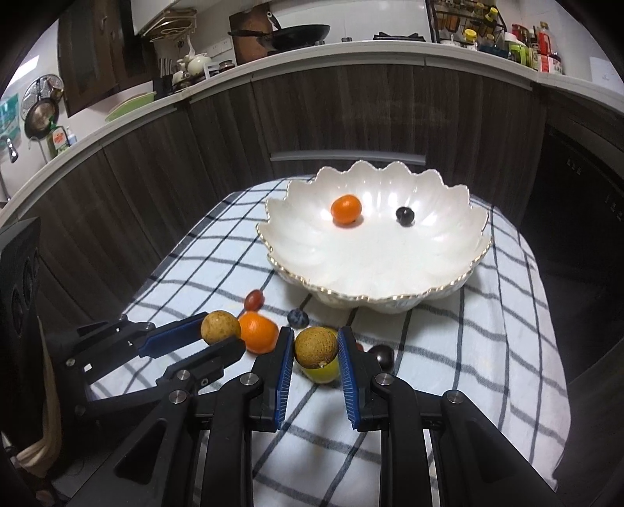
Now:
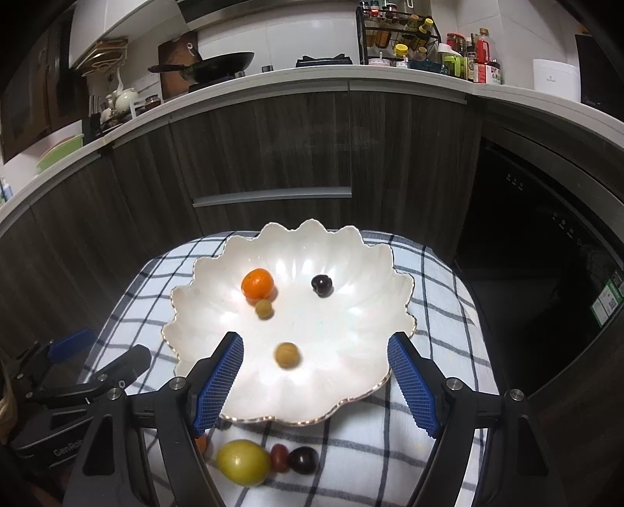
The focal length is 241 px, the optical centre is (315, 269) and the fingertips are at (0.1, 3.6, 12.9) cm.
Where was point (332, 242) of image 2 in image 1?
[416, 182]
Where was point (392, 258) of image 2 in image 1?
[468, 198]
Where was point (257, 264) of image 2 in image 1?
[346, 192]
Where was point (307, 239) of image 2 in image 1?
[393, 177]
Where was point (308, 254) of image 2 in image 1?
[393, 189]
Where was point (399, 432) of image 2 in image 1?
[471, 348]
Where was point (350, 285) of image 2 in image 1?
[431, 217]
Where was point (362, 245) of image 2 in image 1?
[443, 186]
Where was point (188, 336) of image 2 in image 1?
[279, 241]
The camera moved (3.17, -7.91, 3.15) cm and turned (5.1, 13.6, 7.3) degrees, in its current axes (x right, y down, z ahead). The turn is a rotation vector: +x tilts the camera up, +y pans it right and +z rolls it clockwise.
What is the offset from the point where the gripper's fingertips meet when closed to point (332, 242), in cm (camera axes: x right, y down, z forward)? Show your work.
Match in image 1: (416, 182)
Lens distortion: too large to triangulate
Depth by eye: about 34.2 cm
Right of the camera = (x - centre x) * depth / focal length = (332 - 315) * 34.2 / 241 = 2.4 cm
Down from the camera = (y - centre y) * depth / focal length = (242 - 269) * 34.2 / 241 = -3.8 cm
Offset = (right, down, depth) - fingertips = (2.4, -3.8, 34.2) - (0.1, 3.6, 12.9) = (2.3, -7.4, 21.3) cm
Would closing now pinch that exact spot? no
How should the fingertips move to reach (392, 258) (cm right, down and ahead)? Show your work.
Match in image 1: (468, 198)
Lens distortion: too large to triangulate
Depth by eye: about 28.0 cm
Right of the camera: about 9.2 cm
Down from the camera: about -1.2 cm
Offset = (right, down, depth) - fingertips = (9.2, -1.2, 28.0) - (0.1, 3.6, 12.9) = (9.1, -4.8, 15.1) cm
Would closing now pinch that exact spot? no
